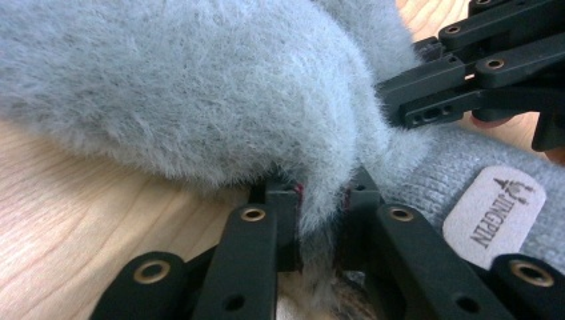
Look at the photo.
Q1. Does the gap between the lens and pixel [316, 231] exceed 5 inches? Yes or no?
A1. no

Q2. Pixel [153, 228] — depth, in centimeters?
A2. I'd estimate 9.5 centimeters.

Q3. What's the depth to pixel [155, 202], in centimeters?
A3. About 10.1 centimeters.

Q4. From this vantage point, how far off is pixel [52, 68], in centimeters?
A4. Around 7.8 centimeters.

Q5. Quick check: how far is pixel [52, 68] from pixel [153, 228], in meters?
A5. It's about 0.055 meters.

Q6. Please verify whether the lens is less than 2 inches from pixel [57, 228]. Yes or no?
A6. no

